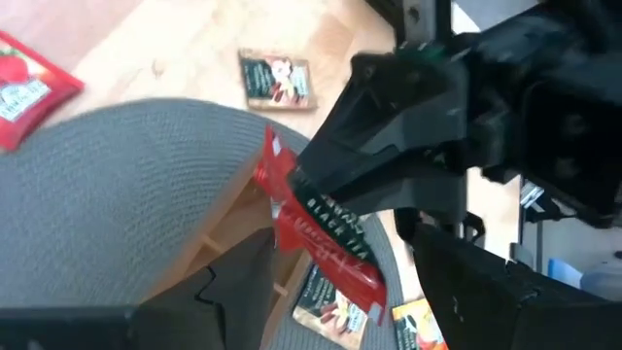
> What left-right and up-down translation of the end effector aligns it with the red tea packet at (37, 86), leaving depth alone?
19.3 centimeters left / 4.2 centimeters up.
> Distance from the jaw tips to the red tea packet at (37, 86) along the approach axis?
11.7 centimeters.
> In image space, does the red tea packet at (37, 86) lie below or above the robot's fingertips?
Above.
